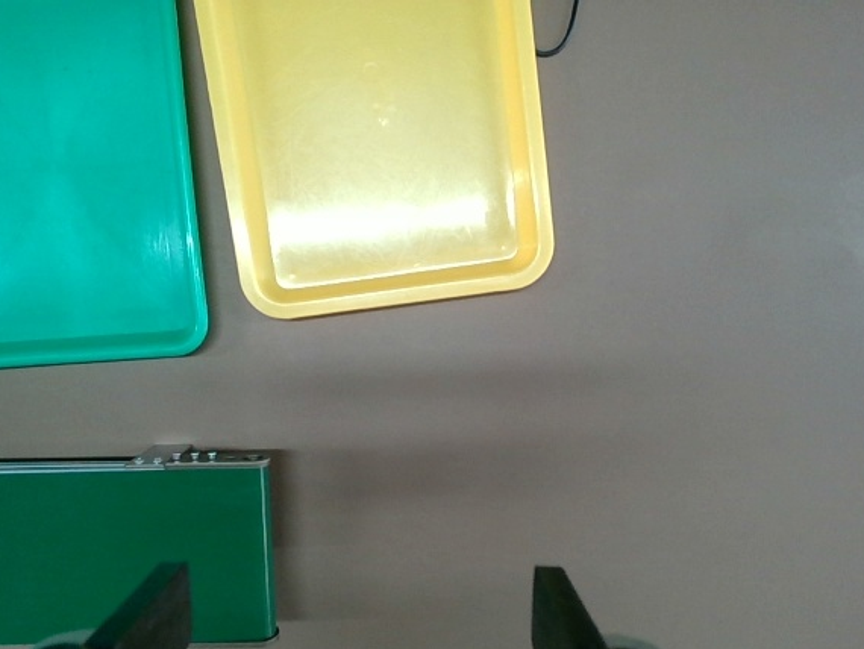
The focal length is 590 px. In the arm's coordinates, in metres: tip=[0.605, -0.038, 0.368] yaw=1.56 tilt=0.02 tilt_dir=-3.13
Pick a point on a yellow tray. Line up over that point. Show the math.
Yellow tray: at (379, 125)
Where the gripper would land: (390, 393)
Offset right in the picture ≈ -0.005 m
Offset up in the picture ≈ 0.233 m
Picture right, in the arm's axes = (cos(yaw), sin(yaw)) = (cos(1.56), sin(1.56)) = (0.011, 1.000)
Picture up, in the arm's axes = (-sin(yaw), cos(yaw)) = (-1.000, 0.011)
Move = offset right × picture right + offset up × picture up = -0.005 × (0.011, 1.000) + 0.233 × (-1.000, 0.011) = (-0.233, -0.002) m
Target = tip + move = (0.605, -0.038) + (-0.233, -0.002) = (0.372, -0.040) m
Length of the move = √((-0.233)² + (-0.002)²) = 0.233 m
Lined up before the move (within 0.02 m)? 0.233 ≥ 0.02, so no
